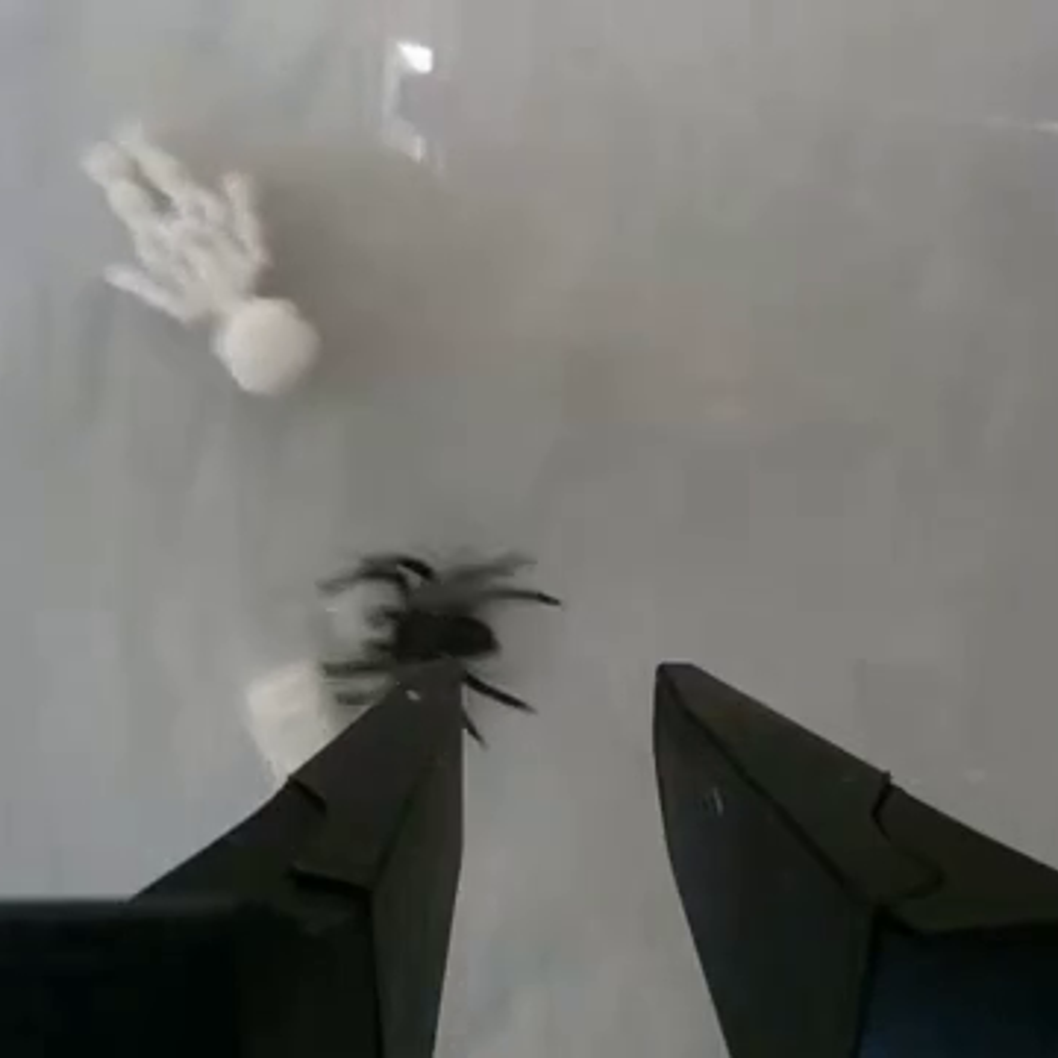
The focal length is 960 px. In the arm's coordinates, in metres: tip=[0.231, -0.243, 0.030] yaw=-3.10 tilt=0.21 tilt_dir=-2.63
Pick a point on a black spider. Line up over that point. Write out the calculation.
Black spider: at (439, 630)
Where the gripper would land: (498, 607)
Gap right in the image ≈ -0.009 m
Gap up in the image ≈ -0.003 m
Image right, in the arm's axes = (cos(yaw), sin(yaw)) = (cos(-3.10), sin(-3.10)) = (-0.999, -0.042)
Image up, in the arm's axes = (-sin(yaw), cos(yaw)) = (0.042, -0.999)
Move = gap right · image right + gap up · image up = -0.009 · (-0.999, -0.042) + (-0.003) · (0.042, -0.999) = (0.009, 0.003) m
New position = tip + move = (0.231, -0.243) + (0.009, 0.003) = (0.240, -0.240) m
Distance to move = √(0.009² + 0.003²) = 0.009 m
Lined up before the move (within 0.02 m)? 0.009 < 0.02, so yes
